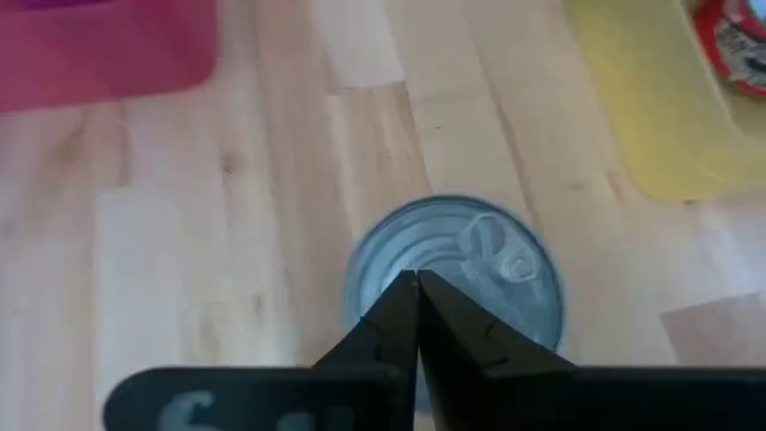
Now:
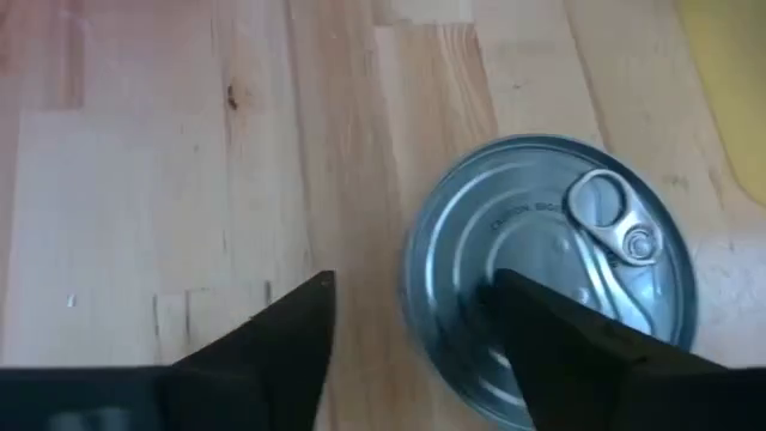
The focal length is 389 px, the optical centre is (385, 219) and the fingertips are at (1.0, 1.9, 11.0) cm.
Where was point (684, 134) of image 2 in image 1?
[583, 147]
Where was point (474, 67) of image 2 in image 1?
[405, 115]
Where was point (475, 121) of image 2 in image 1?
[406, 156]
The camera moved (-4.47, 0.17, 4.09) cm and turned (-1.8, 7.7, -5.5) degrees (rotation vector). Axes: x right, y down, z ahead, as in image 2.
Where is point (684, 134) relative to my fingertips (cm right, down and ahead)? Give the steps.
Same point in image 1: (583, 147)
Lens distortion: small
Corrected for the turn = (583, 147) rotated by (1.8, -7.7, 5.5) degrees = (528, 155)
Parallax in x = 528 − 684 = -156 px
Pixels from centre = 528 − 385 = 143 px
Depth = (focal length × move right − pixels from centre × move ahead) / parallax = (389 × (-4.47) − 143 × 4.09) / (-156) = (-1738.83 − 584.87) / (-156) = -2323.7 / (-156) = 14.9 cm
Right of the camera ≈ 11.6 cm
Down from the camera ≈ -3.3 cm
Offset = (right, down, depth) − fingertips = (11.6, -3.3, 14.9) − (1.0, 1.9, 11.0) = (10.6, -5.2, 3.9) cm
Between the fingers? no
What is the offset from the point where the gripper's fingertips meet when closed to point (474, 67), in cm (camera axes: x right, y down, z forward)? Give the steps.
Same point in image 1: (405, 115)
Lens distortion: small
Corrected for the turn = (405, 115) rotated by (1.8, -7.7, 5.5) degrees = (363, 102)
Parallax in x = 363 − 474 = -111 px
Pixels from centre = 363 − 385 = -22 px
Depth = (focal length × move right − pixels from centre × move ahead) / parallax = (389 × (-4.47) − (-22) × 4.09) / (-111) = (-1738.83 − (-89.98)) / (-111) = -1648.85 / (-111) = 14.9 cm
Right of the camera = (x − centre x) × depth / focal length = (474 − 385) × 14.9 / 389 = 3.4 cm
Down from the camera = (y − centre y) × depth / focal length = (67 − 219) × 14.9 / 389 = -5.8 cm
Offset = (right, down, depth) − fingertips = (3.4, -5.8, 14.9) − (1.0, 1.9, 11.0) = (2.4, -7.7, 3.9) cm
Between the fingers? no
